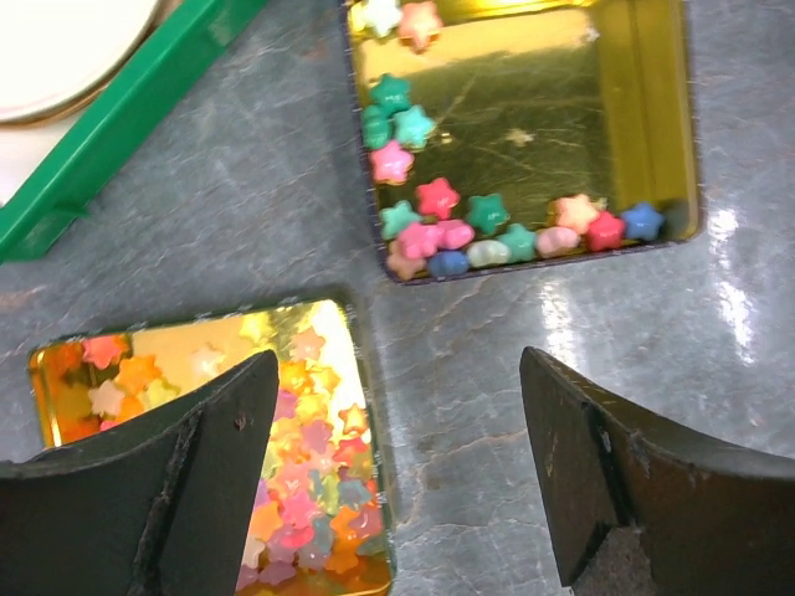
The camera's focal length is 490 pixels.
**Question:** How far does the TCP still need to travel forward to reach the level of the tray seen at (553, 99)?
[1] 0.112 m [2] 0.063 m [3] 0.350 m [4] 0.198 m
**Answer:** [4] 0.198 m

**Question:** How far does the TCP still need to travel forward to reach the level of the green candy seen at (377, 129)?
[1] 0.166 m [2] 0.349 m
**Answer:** [1] 0.166 m

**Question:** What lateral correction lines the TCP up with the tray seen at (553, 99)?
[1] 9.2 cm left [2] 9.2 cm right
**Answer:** [2] 9.2 cm right

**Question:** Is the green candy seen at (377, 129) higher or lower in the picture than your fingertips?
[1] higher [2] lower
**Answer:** [1] higher

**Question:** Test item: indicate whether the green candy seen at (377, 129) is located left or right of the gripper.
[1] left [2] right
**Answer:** [1] left

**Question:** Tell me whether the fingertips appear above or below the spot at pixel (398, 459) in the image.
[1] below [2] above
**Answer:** [2] above

